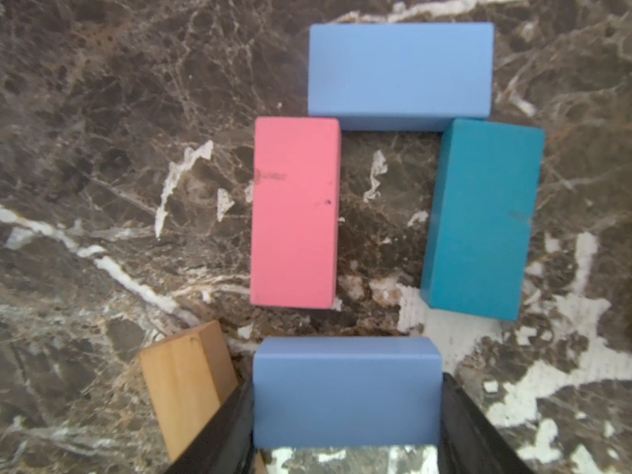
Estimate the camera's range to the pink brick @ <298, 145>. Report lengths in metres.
0.090 m
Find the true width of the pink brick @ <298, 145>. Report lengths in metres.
0.029 m
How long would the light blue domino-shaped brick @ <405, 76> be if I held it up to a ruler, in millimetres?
60 mm
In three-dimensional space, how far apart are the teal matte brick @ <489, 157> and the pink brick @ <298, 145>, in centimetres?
6.4 cm
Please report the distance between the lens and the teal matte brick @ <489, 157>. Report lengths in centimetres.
8.7 cm
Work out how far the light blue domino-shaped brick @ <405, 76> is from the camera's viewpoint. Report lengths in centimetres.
8.8 cm
